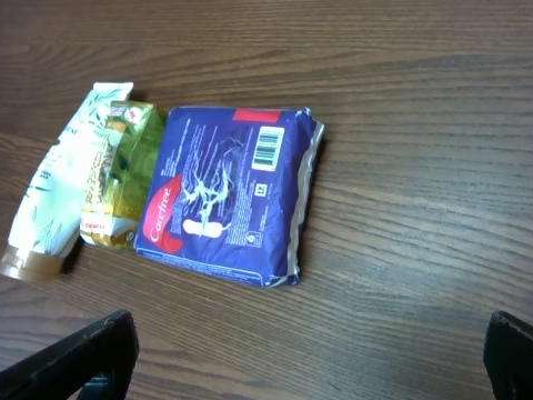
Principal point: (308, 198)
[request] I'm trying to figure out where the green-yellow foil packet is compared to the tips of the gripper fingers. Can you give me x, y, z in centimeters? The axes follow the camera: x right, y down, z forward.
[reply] (-15.5, -9.2, 22.1)
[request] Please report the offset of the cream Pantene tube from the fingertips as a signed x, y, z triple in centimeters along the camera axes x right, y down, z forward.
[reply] (-23.1, -0.4, 21.7)
